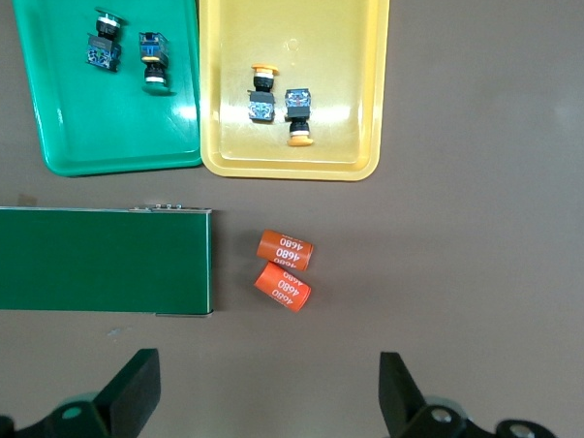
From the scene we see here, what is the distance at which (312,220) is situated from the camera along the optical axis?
0.601 meters

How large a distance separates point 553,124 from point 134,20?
0.656m

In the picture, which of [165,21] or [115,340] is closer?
[165,21]

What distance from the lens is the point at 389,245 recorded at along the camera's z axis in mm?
605

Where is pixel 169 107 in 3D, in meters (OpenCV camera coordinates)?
(-0.188, -0.171, 0.575)

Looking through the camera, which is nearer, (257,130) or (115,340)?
(257,130)

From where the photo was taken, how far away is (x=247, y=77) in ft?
1.859

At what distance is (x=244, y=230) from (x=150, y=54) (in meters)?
0.287

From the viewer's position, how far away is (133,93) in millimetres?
573

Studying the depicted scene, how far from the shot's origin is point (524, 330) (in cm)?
62.6

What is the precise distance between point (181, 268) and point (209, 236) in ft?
0.202

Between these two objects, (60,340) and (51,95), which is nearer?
(51,95)

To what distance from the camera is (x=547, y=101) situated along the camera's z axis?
0.568 metres

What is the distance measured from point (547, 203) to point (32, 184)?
0.824 metres

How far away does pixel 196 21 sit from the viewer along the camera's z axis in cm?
54.4

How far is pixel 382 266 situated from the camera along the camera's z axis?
0.611 m

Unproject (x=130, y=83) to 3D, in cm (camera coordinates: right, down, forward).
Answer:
(-24.5, -20.4, 57.1)
